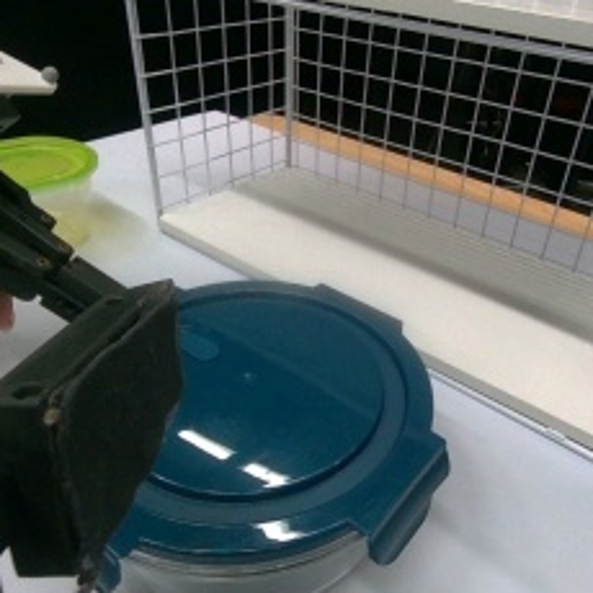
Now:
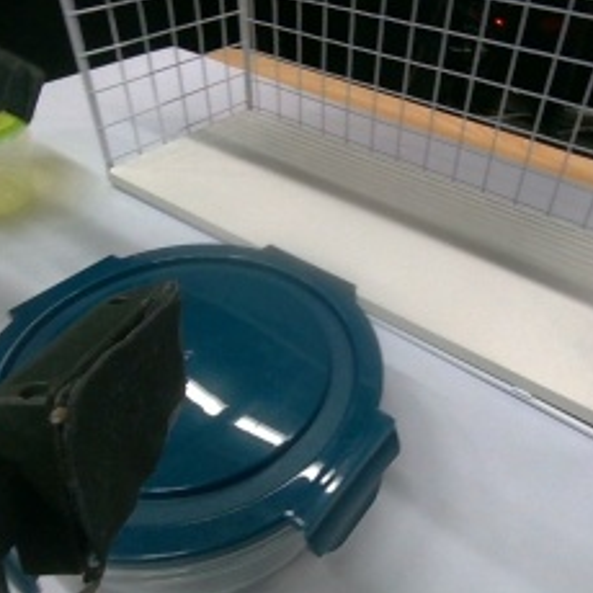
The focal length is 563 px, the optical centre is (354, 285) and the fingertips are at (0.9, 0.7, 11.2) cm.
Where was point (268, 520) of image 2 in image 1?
[331, 525]
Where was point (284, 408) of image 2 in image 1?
[343, 425]
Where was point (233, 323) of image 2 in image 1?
[289, 350]
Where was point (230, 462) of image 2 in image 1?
[293, 472]
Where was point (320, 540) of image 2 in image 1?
[380, 548]
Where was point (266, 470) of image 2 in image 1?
[328, 480]
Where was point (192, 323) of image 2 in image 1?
[247, 349]
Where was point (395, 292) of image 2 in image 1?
[433, 336]
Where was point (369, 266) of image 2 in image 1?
[407, 312]
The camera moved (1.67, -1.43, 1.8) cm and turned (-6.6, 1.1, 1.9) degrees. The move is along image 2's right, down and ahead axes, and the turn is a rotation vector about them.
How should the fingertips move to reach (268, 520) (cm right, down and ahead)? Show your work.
Same point in image 1: (331, 525)
Lens distortion: small
With the camera's turn undone = (331, 525) rotated by (6.6, -1.1, -1.9) degrees = (328, 453)
Disparity in y = 453 - 520 = -67 px
Pixels from centre = 453 - 285 = 168 px
Depth = (focal length · move down - pixels from centre · move ahead) / disparity = (563 · (-1.43) - 168 · 1.8) / (-67) = (-805.09 - 302.4) / (-67) = -1107.49 / (-67) = 16.5 cm
Right of the camera = (x - centre x) · depth / focal length = (268 - 354) · 16.5 / 563 = -2.5 cm
Down from the camera = (y - centre y) · depth / focal length = (520 - 285) · 16.5 / 563 = 6.9 cm
From the fingertips = (right, down, depth) - fingertips = (-2.5, 6.9, 16.5) - (0.9, 0.7, 11.2) = (-3.4, 6.2, 5.3) cm
Would the fingertips close on that exact spot? no
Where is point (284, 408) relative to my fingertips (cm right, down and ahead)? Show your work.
Same point in image 1: (343, 425)
Lens distortion: small
With the camera's turn undone = (343, 425) rotated by (6.6, -1.1, -1.9) degrees = (336, 358)
Disparity in x = 336 - 284 = 52 px
Pixels from centre = 336 - 354 = -18 px
Depth = (focal length · move right - pixels from centre · move ahead) / disparity = (563 · 1.67 - (-18) · 1.8) / 52 = (940.21 - (-32.4)) / 52 = 972.61 / 52 = 18.7 cm
Right of the camera = (x - centre x) · depth / focal length = (284 - 354) · 18.7 / 563 = -2.3 cm
Down from the camera = (y - centre y) · depth / focal length = (408 - 285) · 18.7 / 563 = 4.1 cm
From the fingertips = (right, down, depth) - fingertips = (-2.3, 4.1, 18.7) - (0.9, 0.7, 11.2) = (-3.2, 3.4, 7.5) cm
Would the fingertips close on that exact spot? no
